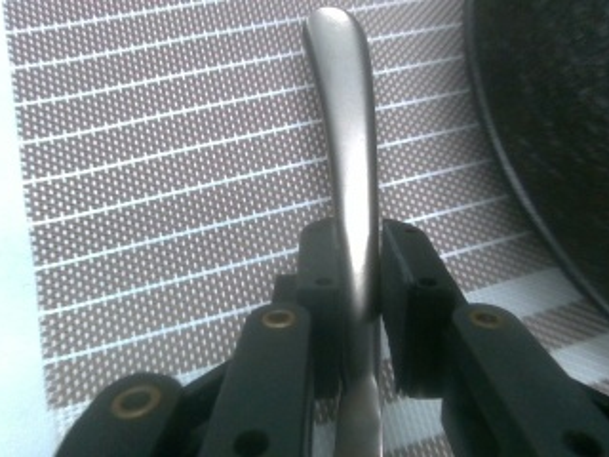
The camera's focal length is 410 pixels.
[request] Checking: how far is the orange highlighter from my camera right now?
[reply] I don't see the orange highlighter anywhere in the frame.
